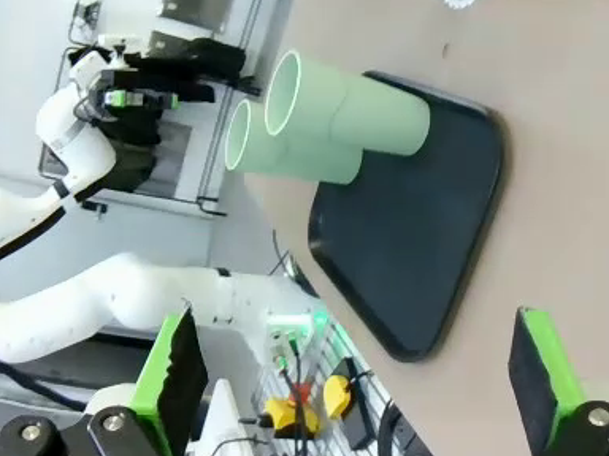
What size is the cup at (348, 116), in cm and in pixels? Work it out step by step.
Physical size ≈ 17.2 cm
Edge pixels: (270, 87), (423, 144)
Size in pixels = √((423 − 270)² + (144 − 87)²) = 163 px
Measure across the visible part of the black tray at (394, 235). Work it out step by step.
Physical size ≈ 26.2 cm
Edge pixels: (359, 315), (449, 97)
Size in pixels = √((449 − 359)² + (315 − 97)²) = 236 px
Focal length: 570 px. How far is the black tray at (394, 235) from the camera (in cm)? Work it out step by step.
Depth = focal length × physical size ÷ size in pixels = 570 × 26.2 ÷ 236 = 63.3 cm
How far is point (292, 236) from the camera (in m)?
0.880
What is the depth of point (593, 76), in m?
0.416
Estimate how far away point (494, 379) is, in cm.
44.5
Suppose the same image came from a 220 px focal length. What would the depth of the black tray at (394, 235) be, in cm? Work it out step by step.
Depth = focal length × physical size ÷ size in pixels = 220 × 26.2 ÷ 236 = 24.4 cm
